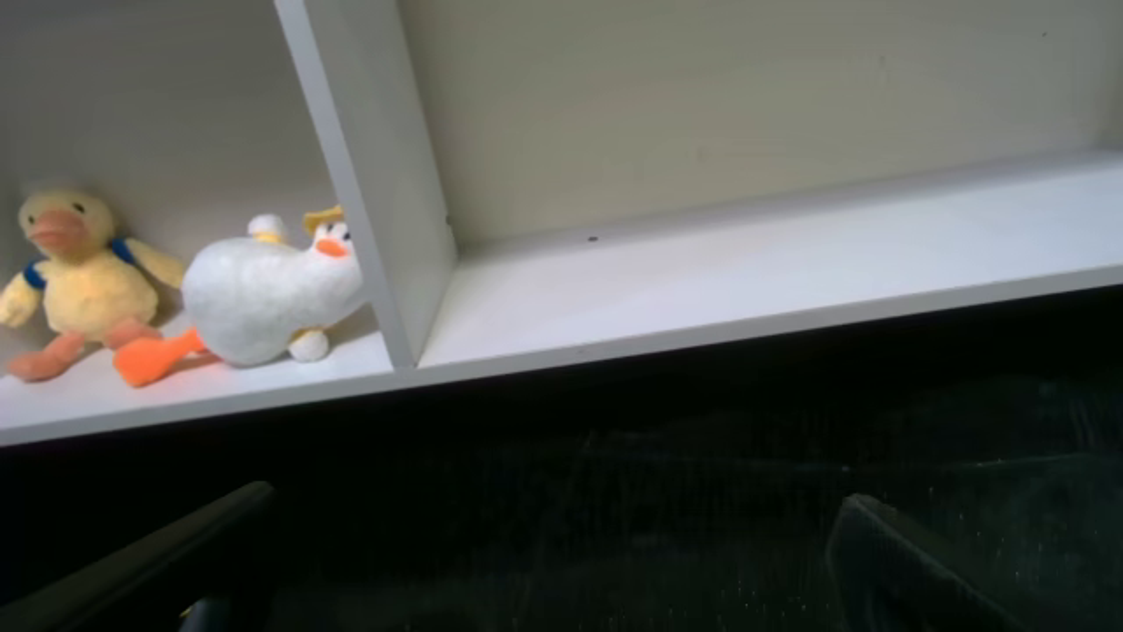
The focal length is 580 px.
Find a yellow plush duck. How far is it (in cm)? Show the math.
Position in the image: (88, 283)
Edge pixels: (74, 362), (108, 210)
Size in the image = sqrt((108 - 74)**2 + (362 - 210)**2) = 156 px
True size ~ 11.2 cm
Distance from the camera = focal length * true size / size in the image = 580 * 11.2 / 156 = 41.6 cm
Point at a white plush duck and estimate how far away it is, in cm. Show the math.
Position in the image: (271, 292)
Edge pixels: (226, 239), (244, 364)
Size in the image = sqrt((244 - 226)**2 + (364 - 239)**2) = 126 px
True size ~ 7.4 cm
Distance from the camera = focal length * true size / size in the image = 580 * 7.4 / 126 = 34.1 cm
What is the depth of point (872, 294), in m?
0.311
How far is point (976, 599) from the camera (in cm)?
6.7
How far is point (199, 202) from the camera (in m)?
0.437
